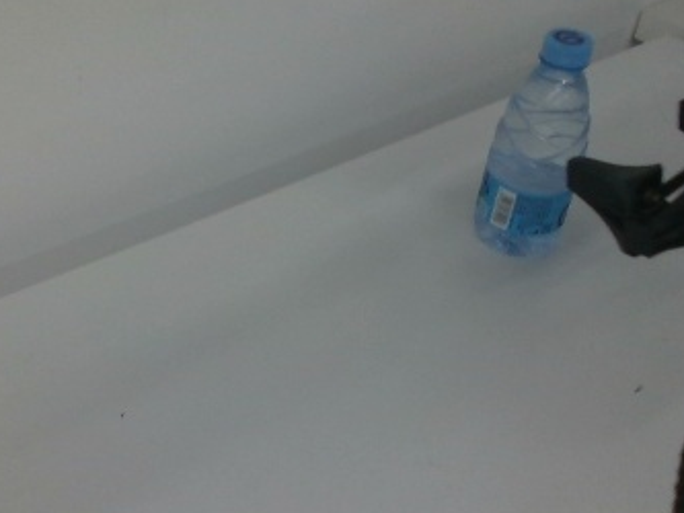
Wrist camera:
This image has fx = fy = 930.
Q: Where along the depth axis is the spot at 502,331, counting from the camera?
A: 63.5 cm
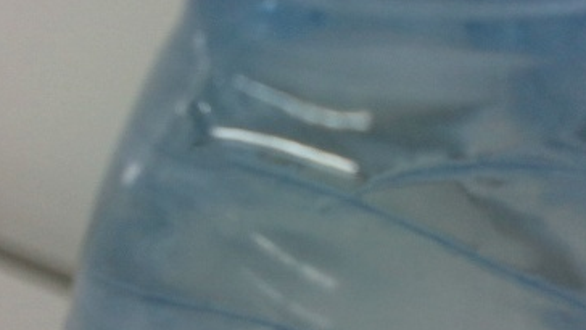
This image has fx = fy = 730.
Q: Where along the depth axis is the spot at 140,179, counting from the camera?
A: 33.3 cm
